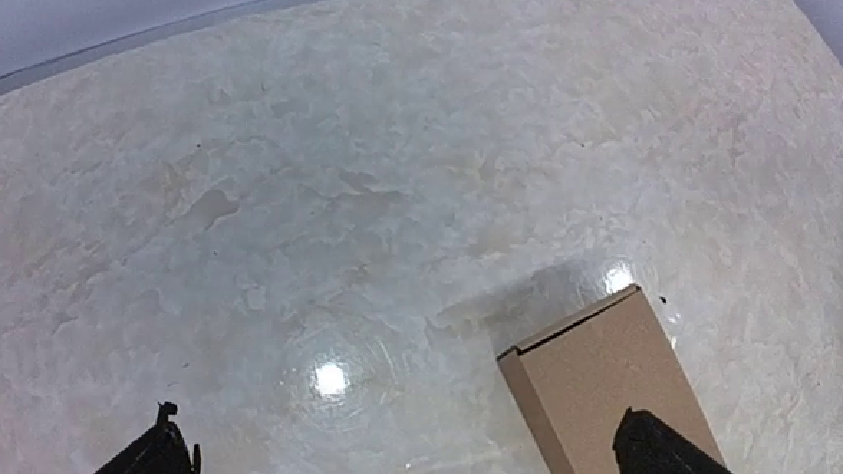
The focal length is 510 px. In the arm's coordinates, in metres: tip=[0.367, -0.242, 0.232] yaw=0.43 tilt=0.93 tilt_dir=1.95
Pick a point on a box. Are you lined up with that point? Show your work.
Box: at (601, 362)
Where the gripper would land, going straight down: (378, 442)
Gap right in the image ≈ 0.128 m
Gap up in the image ≈ 0.037 m
Image right, in the arm's axes = (cos(yaw), sin(yaw)) = (cos(0.43), sin(0.43)) = (0.909, 0.417)
Image up, in the arm's axes = (-sin(yaw), cos(yaw)) = (-0.417, 0.909)
Move = gap right × image right + gap up × image up = 0.128 × (0.909, 0.417) + 0.037 × (-0.417, 0.909) = (0.101, 0.087) m
Target = tip + move = (0.367, -0.242) + (0.101, 0.087) = (0.468, -0.155) m
Length of the move = √(0.101² + 0.087²) = 0.133 m
Lined up (within 0.02 m)? 0.133 ≥ 0.02, so no
